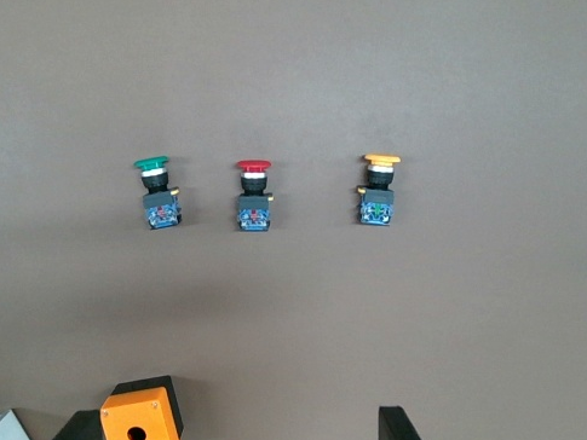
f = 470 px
[request] Say whether pixel (301,144) is located less than 30 cm from the camera that shot this. Return a boolean.
[reply] false
[request] So how far away from us is pixel (426,36) in this picture (cm)?
[reply] 52.8 cm
[request] what depth is pixel (329,272) at
Give it in cm.
[reply] 56.1 cm
[request] Camera-to-pixel (548,55) range (cm)?
[reply] 53.6 cm
